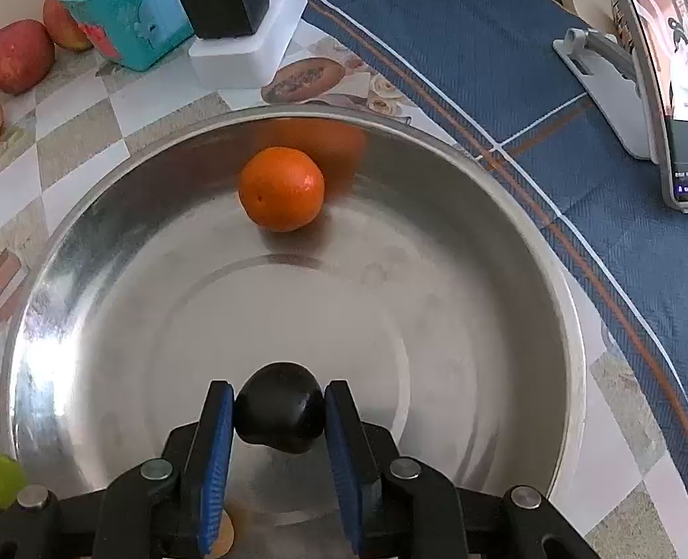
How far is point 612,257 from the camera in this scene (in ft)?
0.560

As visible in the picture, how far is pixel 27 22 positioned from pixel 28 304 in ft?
1.000

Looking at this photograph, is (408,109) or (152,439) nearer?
(152,439)

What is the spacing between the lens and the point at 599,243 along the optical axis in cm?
17.4

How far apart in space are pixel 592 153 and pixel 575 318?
125 millimetres

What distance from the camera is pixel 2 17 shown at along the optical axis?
242 mm

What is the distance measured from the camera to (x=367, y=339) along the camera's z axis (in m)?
0.164

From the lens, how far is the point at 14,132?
0.240 m

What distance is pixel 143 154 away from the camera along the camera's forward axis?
0.552 ft

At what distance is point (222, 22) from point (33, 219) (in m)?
0.169

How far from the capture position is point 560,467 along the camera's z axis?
0.109 m

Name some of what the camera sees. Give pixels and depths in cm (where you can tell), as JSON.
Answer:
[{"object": "dark round fruit", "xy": [281, 417], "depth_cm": 11.1}, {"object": "orange", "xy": [281, 187], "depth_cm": 15.8}, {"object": "steel bowl", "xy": [64, 257], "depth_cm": 15.6}, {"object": "small brown fruit", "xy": [223, 528]}, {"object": "phone", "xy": [675, 65]}]

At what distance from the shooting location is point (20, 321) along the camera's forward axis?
14.0 cm

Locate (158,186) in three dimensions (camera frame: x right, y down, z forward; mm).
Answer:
(-87, -46, 176)

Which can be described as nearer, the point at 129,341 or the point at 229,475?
the point at 229,475

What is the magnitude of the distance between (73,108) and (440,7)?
0.953ft

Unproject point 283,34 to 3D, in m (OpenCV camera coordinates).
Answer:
(-0.033, -0.161, 0.230)

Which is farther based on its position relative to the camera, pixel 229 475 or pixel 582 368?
pixel 229 475
